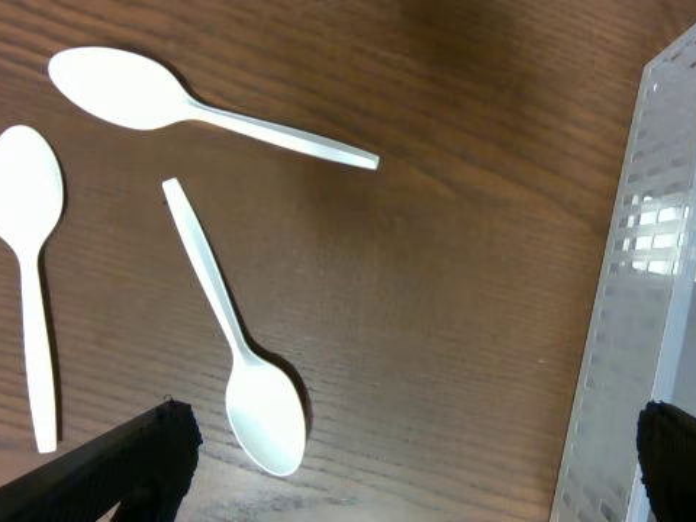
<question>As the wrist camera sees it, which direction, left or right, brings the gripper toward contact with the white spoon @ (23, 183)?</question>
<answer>Left.</answer>
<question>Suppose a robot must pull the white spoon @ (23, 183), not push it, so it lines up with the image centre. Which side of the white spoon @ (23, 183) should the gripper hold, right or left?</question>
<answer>Right.</answer>
